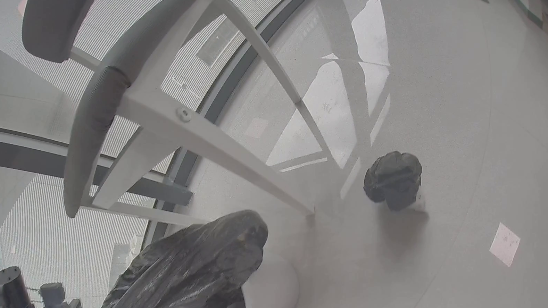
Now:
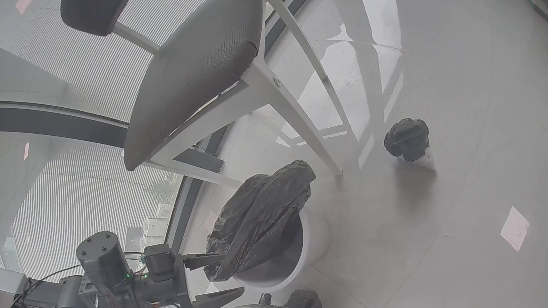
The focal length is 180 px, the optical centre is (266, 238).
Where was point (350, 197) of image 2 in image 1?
[325, 243]
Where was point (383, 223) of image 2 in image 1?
[363, 276]
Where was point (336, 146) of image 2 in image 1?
[310, 179]
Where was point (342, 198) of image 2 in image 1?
[316, 244]
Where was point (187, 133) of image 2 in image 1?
[108, 183]
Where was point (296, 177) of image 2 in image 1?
[238, 238]
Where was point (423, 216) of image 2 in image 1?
[412, 267]
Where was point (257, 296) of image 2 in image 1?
out of view
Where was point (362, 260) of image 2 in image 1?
out of view
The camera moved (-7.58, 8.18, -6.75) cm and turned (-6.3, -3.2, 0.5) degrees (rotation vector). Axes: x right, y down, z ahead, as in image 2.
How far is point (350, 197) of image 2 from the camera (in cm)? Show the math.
Match in image 1: (325, 243)
Lens distortion: too large to triangulate
Depth by eye: about 47.6 cm
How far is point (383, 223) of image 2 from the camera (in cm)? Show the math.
Match in image 1: (363, 276)
Lens distortion: too large to triangulate
Depth by eye: about 42.9 cm
